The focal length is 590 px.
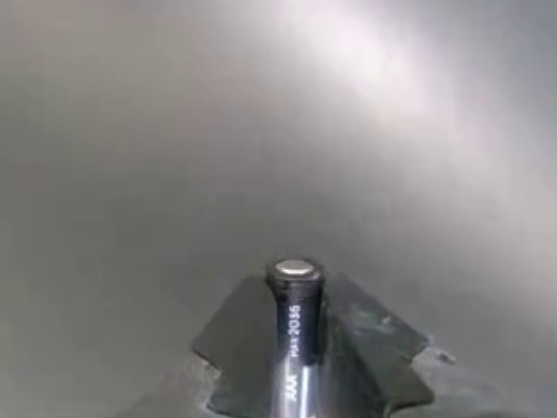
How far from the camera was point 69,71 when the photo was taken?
0.761 ft

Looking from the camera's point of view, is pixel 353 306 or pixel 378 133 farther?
pixel 378 133

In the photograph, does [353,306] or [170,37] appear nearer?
[353,306]

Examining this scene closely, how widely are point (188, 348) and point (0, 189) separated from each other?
3.97 inches

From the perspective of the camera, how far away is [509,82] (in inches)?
9.01

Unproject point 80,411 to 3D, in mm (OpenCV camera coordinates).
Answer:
(-81, 83, 235)

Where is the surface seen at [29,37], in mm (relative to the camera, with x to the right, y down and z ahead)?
(-102, -70, 232)

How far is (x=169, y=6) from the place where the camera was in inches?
9.09

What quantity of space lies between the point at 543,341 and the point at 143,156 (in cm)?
16.8

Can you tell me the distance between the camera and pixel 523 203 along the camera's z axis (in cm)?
23.0

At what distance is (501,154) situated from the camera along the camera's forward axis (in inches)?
9.04

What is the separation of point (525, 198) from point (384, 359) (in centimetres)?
17.5

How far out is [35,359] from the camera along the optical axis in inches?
9.25

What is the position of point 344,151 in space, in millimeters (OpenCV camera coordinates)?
(25, -22, 231)

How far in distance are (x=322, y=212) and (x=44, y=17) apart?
13.8 centimetres

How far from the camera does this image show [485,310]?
231 millimetres

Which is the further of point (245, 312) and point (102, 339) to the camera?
point (102, 339)

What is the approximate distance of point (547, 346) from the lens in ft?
0.76

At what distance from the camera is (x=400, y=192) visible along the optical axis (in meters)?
0.23

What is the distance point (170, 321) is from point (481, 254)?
0.402 feet

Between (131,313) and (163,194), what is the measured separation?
5.0cm
